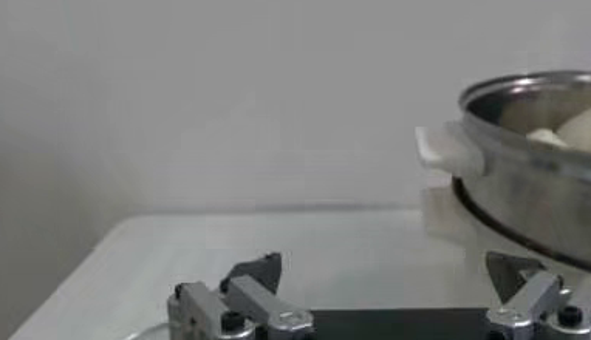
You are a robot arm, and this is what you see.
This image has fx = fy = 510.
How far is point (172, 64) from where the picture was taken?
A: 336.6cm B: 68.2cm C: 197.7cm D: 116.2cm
B: 68.2cm

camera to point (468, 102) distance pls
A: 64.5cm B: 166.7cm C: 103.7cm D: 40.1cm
D: 40.1cm

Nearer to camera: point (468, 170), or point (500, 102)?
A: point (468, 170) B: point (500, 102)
A: point (468, 170)

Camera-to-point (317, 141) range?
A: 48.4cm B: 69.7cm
B: 69.7cm

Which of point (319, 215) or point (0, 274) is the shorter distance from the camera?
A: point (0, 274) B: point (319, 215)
B: point (319, 215)

